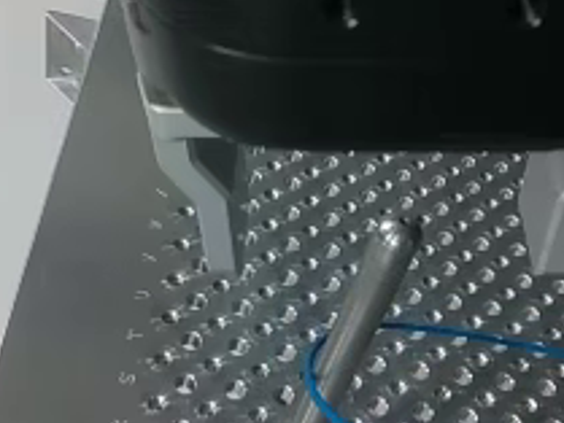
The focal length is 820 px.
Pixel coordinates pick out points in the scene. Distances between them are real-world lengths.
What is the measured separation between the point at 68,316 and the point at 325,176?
15.0 cm

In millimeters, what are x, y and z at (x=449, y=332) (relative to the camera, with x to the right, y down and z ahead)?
(76, 56, 371)

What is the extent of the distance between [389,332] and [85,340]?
5.19 inches

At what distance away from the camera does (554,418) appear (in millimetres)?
356

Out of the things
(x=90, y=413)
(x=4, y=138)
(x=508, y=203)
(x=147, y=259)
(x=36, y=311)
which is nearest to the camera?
(x=90, y=413)

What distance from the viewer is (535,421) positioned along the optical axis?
0.353 metres

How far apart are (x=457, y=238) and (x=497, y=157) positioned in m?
0.074

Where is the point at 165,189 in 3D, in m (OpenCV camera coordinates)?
(-0.055, -0.010, 0.397)

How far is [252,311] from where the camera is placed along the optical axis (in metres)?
0.362

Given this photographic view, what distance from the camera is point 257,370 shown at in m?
0.346

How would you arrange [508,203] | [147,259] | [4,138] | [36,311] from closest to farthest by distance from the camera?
1. [36,311]
2. [147,259]
3. [4,138]
4. [508,203]

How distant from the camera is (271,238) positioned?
0.390 meters

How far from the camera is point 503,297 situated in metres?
0.396

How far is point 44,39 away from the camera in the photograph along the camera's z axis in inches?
18.13

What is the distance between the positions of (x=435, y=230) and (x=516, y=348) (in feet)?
0.242

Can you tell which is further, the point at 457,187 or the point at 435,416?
the point at 457,187

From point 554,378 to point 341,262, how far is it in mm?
111

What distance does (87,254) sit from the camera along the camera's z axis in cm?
36.4

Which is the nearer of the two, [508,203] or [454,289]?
[454,289]

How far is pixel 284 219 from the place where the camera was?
0.399 metres

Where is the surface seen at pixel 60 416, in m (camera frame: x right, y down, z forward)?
(-0.083, 0.077, 0.314)

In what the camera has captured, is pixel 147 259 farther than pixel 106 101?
No

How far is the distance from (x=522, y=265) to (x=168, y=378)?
189mm
